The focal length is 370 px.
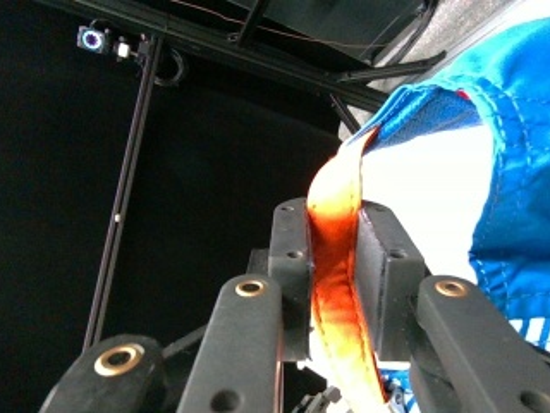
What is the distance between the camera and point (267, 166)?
149.4 centimetres

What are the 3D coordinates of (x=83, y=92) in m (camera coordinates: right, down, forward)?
(-0.649, -0.389, 1.307)

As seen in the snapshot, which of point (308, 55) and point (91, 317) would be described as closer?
point (91, 317)

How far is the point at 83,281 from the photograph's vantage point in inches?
45.29

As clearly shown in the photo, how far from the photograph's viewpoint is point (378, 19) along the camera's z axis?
4.699 feet

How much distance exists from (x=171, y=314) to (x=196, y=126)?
68.0 centimetres

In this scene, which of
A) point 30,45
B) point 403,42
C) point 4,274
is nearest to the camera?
point 4,274

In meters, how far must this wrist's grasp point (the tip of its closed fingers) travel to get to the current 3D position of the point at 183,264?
1.22

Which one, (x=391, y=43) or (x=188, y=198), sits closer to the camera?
(x=188, y=198)

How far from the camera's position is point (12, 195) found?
115.2 centimetres

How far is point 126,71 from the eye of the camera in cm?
138.2

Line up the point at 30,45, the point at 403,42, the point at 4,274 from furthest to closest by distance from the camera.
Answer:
the point at 403,42
the point at 30,45
the point at 4,274

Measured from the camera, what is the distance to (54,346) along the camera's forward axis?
1.08 m

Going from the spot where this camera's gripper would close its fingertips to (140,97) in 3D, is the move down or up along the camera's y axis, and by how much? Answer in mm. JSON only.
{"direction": "up", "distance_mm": 387}

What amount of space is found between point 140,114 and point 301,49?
2.314 ft

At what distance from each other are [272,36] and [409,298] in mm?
1581

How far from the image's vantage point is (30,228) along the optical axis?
3.754 ft

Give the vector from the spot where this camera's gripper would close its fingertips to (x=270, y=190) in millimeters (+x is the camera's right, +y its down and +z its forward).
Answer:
(-30, -70, 1359)

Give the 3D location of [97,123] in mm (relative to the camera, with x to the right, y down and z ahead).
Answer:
(-596, -281, 1292)

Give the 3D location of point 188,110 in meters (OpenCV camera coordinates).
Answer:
(-0.324, -0.360, 1.432)

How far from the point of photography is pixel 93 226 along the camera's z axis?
1.20m

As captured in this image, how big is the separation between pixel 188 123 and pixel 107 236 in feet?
1.65

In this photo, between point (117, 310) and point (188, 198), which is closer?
point (117, 310)

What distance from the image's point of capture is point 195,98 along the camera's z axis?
1455 mm

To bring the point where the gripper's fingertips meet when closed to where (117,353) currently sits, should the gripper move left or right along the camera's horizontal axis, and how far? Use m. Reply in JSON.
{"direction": "left", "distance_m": 0.041}

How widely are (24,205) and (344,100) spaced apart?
1213 millimetres

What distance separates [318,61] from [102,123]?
0.91m
